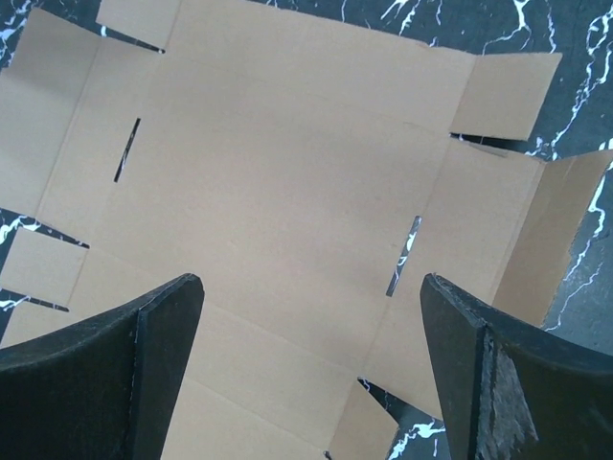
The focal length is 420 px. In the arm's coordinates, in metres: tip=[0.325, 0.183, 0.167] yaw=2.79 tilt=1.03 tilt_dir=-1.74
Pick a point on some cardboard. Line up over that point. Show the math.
Cardboard: pixel (300, 109)
Where the gripper would land: (377, 287)
Gap right in the image ≈ -0.056 m
Gap up in the image ≈ 0.137 m
Image right, in the arm's axes = (cos(yaw), sin(yaw)) = (cos(2.79), sin(2.79)) = (-0.939, 0.344)
Image up, in the arm's axes = (-sin(yaw), cos(yaw)) = (-0.344, -0.939)
Move = gap right · image right + gap up · image up = -0.056 · (-0.939, 0.344) + 0.137 · (-0.344, -0.939) = (0.005, -0.148) m
New position = tip + move = (0.325, 0.183) + (0.005, -0.148) = (0.330, 0.035) m
Length of the move = √(0.005² + (-0.148)²) = 0.148 m
Lined up already (within 0.02 m)? 0.148 ≥ 0.02, so no
